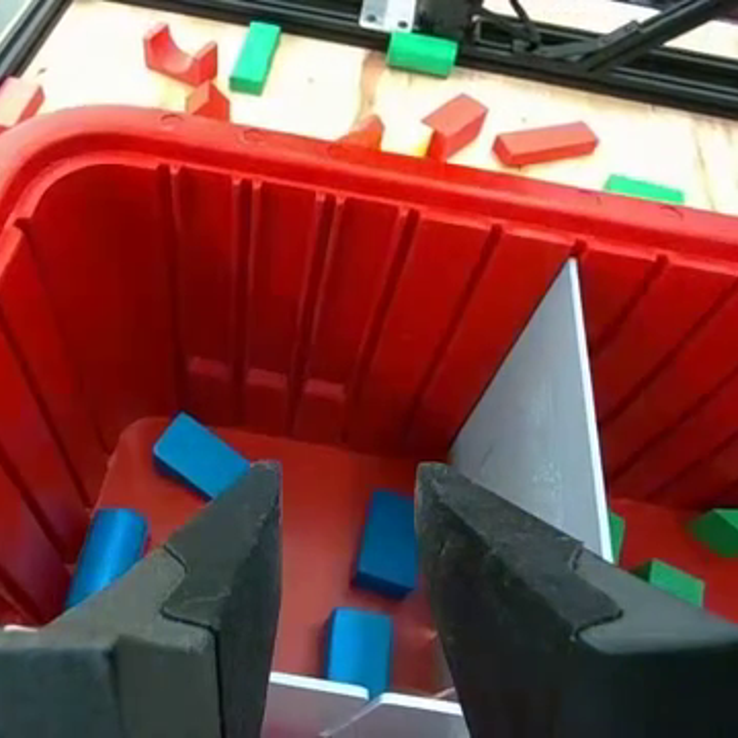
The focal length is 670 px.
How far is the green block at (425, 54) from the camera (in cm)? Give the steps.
Real size ≈ 6.3 cm
Endpoints: (388, 47), (454, 60)
Apparent size = √((454 - 388)² + (60 - 47)²) = 67 px
Depth = focal length · real size / apparent size = 670 · 6.3 / 67 = 63.0 cm
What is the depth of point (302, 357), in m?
0.334
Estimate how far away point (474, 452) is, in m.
0.329
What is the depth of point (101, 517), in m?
0.341
